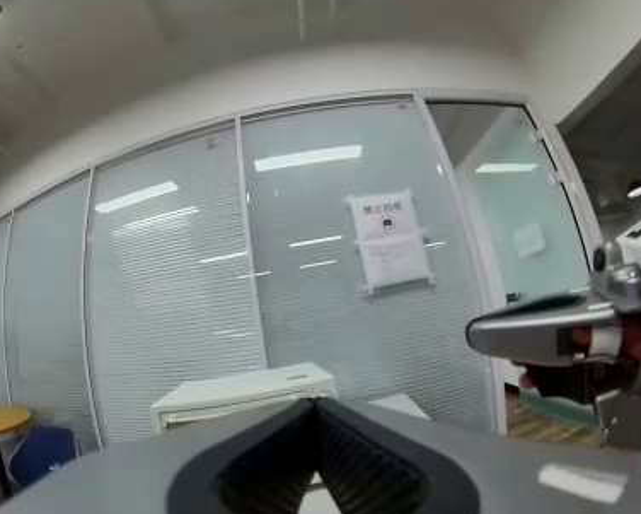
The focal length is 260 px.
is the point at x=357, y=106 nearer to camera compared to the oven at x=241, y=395 Nope
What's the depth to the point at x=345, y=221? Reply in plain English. From the viewpoint of this photo, the point at x=345, y=221 is 124 cm away.
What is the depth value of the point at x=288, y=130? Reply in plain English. From where the picture was taken, the point at x=288, y=130 is about 137 cm away.
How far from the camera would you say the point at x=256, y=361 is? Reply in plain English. The point at x=256, y=361 lies at roughly 109 cm from the camera.
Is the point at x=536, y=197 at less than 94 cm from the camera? Nope
